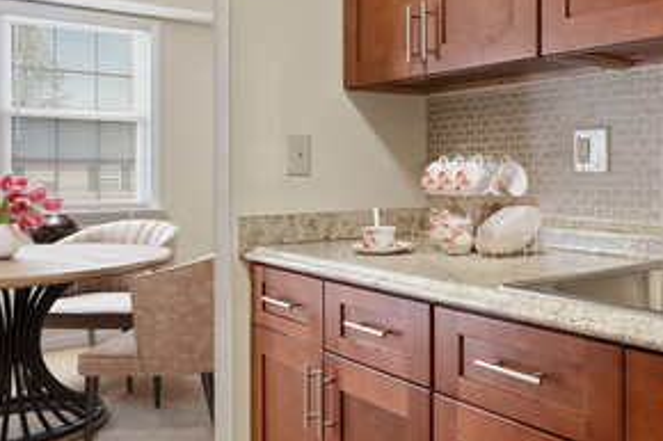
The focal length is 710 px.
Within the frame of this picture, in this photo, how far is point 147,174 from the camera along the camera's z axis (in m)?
5.46

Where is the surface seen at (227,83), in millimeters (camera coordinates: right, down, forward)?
(-285, -397, 2108)

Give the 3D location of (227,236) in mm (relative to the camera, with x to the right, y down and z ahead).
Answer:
(-280, 37, 2163)

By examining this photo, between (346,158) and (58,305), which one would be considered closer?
(346,158)

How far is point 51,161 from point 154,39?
1.06 meters

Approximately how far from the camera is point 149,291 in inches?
118

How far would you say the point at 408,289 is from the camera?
1.50 meters

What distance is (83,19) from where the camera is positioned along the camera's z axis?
5154 millimetres

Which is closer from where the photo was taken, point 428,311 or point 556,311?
point 556,311

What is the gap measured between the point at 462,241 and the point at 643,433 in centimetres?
90

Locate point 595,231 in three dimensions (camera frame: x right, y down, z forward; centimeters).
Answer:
(71, 4, 185)

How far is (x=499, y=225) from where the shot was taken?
1.83 m

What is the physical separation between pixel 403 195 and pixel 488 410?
1230 millimetres

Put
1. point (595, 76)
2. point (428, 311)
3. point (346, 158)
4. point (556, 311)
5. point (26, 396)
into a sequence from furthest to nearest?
point (26, 396), point (346, 158), point (595, 76), point (428, 311), point (556, 311)

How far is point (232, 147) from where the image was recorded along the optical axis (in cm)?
213

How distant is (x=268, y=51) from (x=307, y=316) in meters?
0.80

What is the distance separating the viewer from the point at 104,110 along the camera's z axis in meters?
5.34

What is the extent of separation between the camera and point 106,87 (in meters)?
5.34

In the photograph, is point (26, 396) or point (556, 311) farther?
point (26, 396)

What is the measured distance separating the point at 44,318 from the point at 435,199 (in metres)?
2.03

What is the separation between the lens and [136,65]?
541 cm

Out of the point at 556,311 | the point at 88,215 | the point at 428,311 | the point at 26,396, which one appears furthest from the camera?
the point at 88,215

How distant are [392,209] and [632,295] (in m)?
1.04
